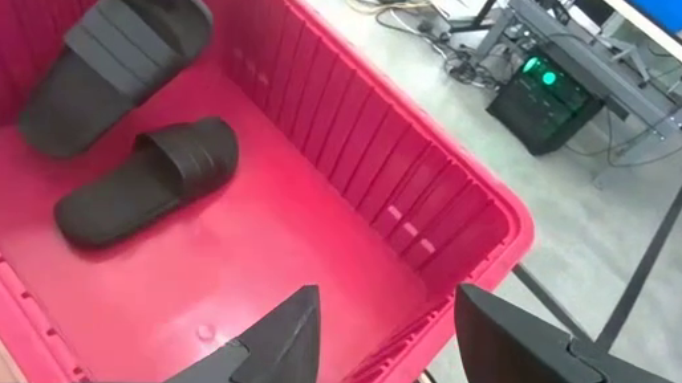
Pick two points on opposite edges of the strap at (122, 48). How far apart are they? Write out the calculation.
Actual span: about 7.0 cm
Edges: (99, 73), (145, 24)
Span in the image = sqrt((145 - 99)^2 + (73 - 24)^2) = 67 px
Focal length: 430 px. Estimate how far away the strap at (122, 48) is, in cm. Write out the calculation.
Distance = focal length * actual span / span in the image = 430 * 7.0 / 67 = 44.9 cm
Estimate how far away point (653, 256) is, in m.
2.591
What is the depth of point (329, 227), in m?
0.620
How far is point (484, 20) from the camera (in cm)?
323.7
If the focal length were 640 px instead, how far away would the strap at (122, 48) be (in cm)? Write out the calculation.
Distance = focal length * actual span / span in the image = 640 * 7.0 / 67 = 66.9 cm
